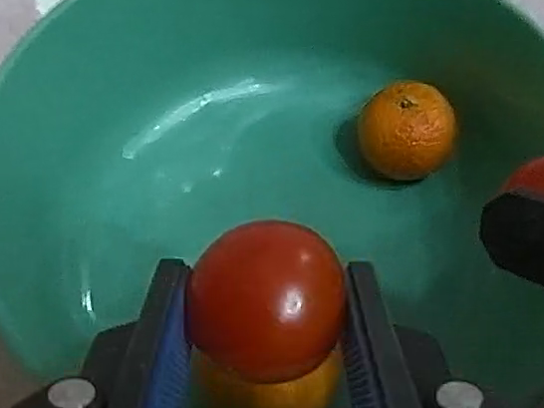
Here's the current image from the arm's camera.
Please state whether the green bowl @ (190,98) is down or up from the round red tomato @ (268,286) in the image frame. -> Up.
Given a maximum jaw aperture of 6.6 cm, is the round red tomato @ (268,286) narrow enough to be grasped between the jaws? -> Yes.
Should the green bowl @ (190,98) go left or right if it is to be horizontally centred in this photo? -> Right.
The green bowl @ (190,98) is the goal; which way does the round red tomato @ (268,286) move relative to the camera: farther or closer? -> Farther.
